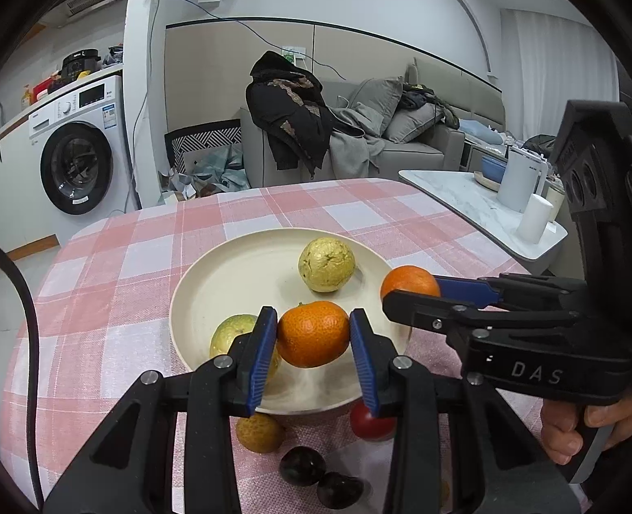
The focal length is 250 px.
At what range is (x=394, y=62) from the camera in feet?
5.194

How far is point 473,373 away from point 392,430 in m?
0.090

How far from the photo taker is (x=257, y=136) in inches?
41.41

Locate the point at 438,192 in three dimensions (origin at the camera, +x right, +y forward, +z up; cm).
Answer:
(40.7, 73.9, 21.2)

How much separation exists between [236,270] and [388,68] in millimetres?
2196

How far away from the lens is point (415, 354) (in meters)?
0.183

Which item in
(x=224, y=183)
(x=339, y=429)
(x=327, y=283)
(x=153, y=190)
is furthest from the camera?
(x=224, y=183)

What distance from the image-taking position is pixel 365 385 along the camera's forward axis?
82 mm

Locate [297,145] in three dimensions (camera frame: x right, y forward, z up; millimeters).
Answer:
(-71, 915, 438)

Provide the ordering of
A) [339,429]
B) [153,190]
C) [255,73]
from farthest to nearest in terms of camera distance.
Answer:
[153,190] → [255,73] → [339,429]

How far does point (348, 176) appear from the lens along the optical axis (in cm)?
115.3

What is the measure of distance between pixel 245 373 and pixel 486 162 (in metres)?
1.188

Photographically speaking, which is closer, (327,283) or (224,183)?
(327,283)

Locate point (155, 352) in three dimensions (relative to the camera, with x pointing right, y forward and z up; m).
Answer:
(-0.133, 0.167, -0.080)

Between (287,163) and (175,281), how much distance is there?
33.52 inches

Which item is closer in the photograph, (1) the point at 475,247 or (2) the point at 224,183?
(1) the point at 475,247

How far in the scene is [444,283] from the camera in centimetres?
15.8

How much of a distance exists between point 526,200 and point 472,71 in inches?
99.20

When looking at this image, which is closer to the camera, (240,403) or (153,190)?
(240,403)

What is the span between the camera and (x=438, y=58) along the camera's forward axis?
165.1 cm

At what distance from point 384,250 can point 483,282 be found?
0.164m

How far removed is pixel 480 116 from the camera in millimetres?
2126

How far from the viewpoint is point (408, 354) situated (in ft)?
0.602
